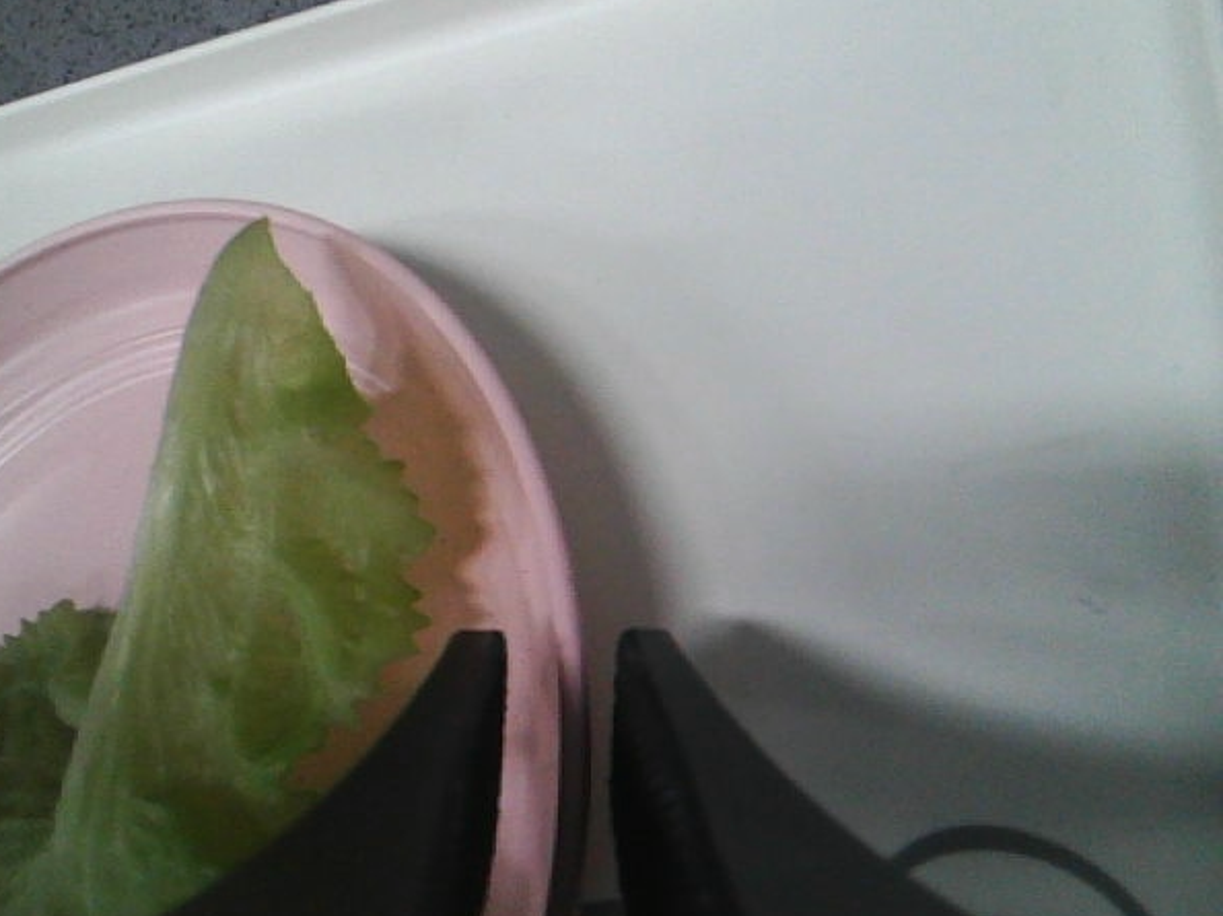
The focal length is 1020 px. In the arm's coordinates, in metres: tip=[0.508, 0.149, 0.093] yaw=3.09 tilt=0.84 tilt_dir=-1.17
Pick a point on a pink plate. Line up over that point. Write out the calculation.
Pink plate: at (40, 369)
Spot straight below the gripper: (654, 735)
Gap right in the picture ≈ -0.133 m
Gap up in the picture ≈ 0.078 m
Picture right, in the arm's axes = (cos(yaw), sin(yaw)) = (cos(3.09), sin(3.09)) = (-0.999, 0.052)
Picture up, in the arm's axes = (-sin(yaw), cos(yaw)) = (-0.052, -0.999)
Move = gap right × picture right + gap up × picture up = -0.133 × (-0.999, 0.052) + 0.078 × (-0.052, -0.999) = (0.129, -0.085) m
Goal = tip + move = (0.508, 0.149) + (0.129, -0.085) = (0.637, 0.064) m
Distance to move = √(0.129² + (-0.085)²) = 0.154 m
Lined up already (within 0.02 m)? 0.154 ≥ 0.02, so no
